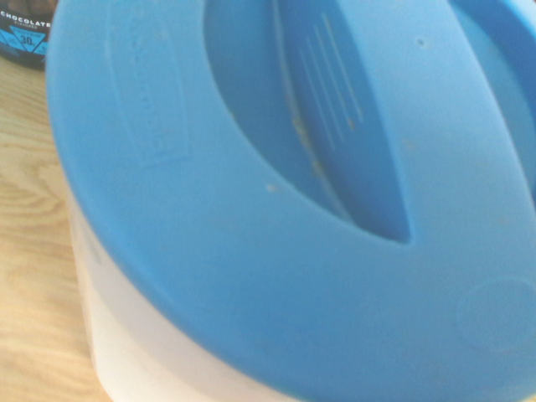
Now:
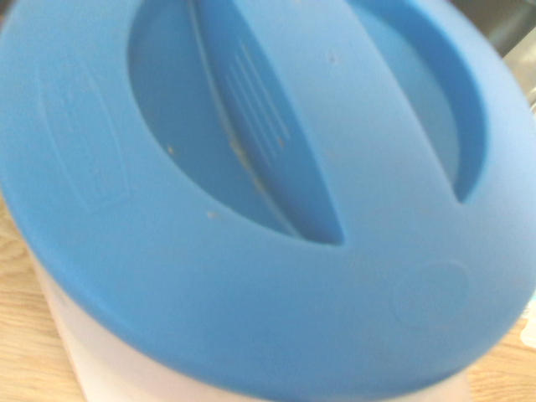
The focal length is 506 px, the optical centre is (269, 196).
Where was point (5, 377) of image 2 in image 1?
[32, 314]
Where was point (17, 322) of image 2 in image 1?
[45, 267]
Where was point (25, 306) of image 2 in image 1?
[53, 254]
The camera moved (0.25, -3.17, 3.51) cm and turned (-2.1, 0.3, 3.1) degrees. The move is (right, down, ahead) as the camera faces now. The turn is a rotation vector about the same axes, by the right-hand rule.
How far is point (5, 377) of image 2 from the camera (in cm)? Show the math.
Match in image 1: (32, 314)
Lens distortion: small
Without the rotation = (32, 314) rotated by (2.1, -0.3, -3.1) degrees = (37, 307)
Disparity in y = 307 - 377 = -70 px
Pixels from centre = 307 - 196 = 111 px
Depth = (focal length * move down - pixels from centre * move ahead) / disparity = (506 * (-3.17) - 111 * 3.51) / (-70) = (-1604.02 - 389.61) / (-70) = -1993.63 / (-70) = 28.5 cm
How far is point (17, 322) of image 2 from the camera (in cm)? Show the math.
Match in image 1: (45, 267)
Lens distortion: small
Without the rotation = (45, 267) rotated by (2.1, -0.3, -3.1) degrees = (47, 260)
Disparity in y = 260 - 322 = -62 px
Pixels from centre = 260 - 196 = 64 px
Depth = (focal length * move down - pixels from centre * move ahead) / disparity = (506 * (-3.17) - 64 * 3.51) / (-62) = (-1604.02 - 224.64) / (-62) = -1828.66 / (-62) = 29.5 cm
